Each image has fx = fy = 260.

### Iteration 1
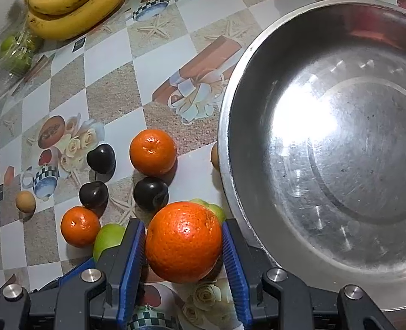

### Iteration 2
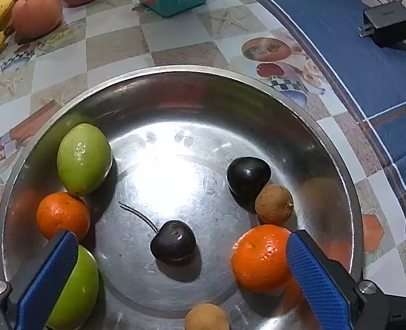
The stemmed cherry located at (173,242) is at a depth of 0.147 m.
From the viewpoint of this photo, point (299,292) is 0.147 m away.
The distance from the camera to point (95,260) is 0.160 m.
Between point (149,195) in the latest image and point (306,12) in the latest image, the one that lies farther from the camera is point (306,12) in the latest image.
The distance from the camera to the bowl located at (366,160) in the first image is 0.166 m.
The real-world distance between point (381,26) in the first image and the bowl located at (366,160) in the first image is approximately 0.117 m.
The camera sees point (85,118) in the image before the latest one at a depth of 0.267 m.
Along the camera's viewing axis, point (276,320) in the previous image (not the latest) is 0.066 m out.
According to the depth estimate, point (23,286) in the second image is 0.063 m from the camera.
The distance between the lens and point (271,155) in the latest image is 0.190 m.
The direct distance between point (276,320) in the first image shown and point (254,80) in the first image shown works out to 0.162 m.
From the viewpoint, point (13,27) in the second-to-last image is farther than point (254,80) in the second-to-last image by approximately 0.175 m.
